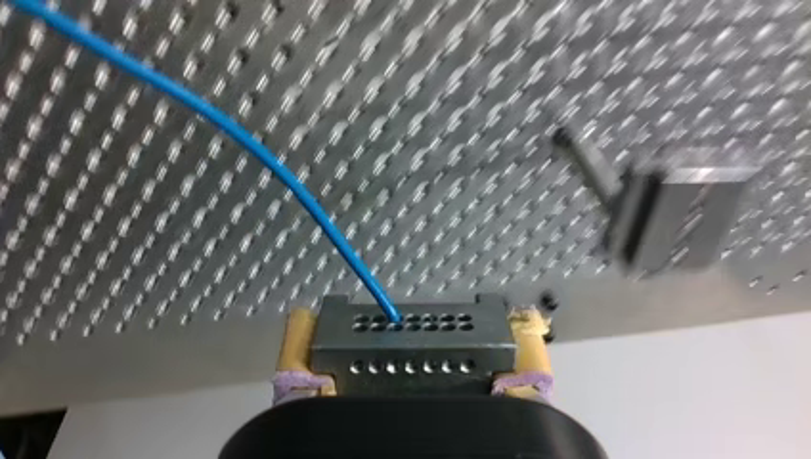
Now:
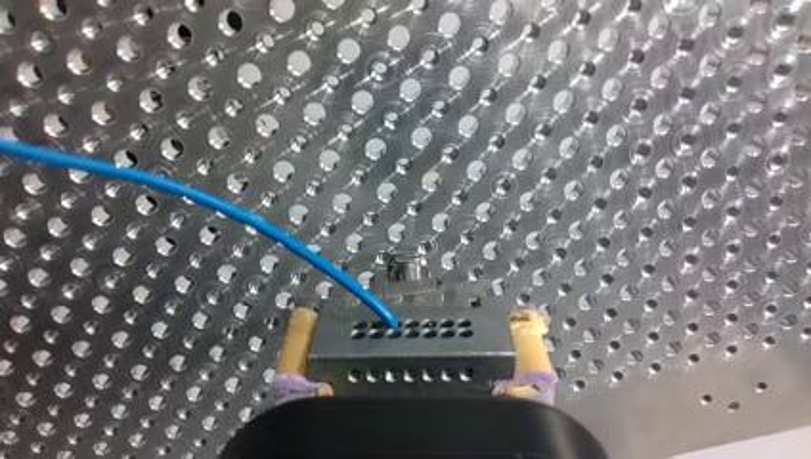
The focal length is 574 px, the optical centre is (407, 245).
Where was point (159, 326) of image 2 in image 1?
[337, 167]
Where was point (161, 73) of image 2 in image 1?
out of view
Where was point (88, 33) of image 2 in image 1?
out of view
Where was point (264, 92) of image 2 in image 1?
out of view
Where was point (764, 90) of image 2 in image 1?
out of view
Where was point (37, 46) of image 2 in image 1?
out of view
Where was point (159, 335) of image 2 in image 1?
[336, 176]
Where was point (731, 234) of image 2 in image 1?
out of view
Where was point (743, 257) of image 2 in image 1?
out of view
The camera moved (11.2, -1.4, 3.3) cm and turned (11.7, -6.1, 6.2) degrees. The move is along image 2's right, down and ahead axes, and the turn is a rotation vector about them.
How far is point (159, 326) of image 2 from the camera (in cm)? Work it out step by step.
In image 1: (337, 167)
Lens distortion: small
Corrected for the turn = (337, 167) rotated by (-11.7, 6.1, -6.2) degrees = (397, 289)
Disparity in x = 397 − 159 = 238 px
Pixels from centre = 397 − 407 = -10 px
Depth = (focal length × move right − pixels from centre × move ahead) ÷ disparity = (574 × 11.2 − (-10) × 3.3) ÷ 238 = (6428.8 − (-33)) ÷ 238 = 6461.8 ÷ 238 = 27.2 cm
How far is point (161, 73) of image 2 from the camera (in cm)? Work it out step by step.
In image 1: out of view, so can't triangulate
Estimated depth ≈ 22.3 cm
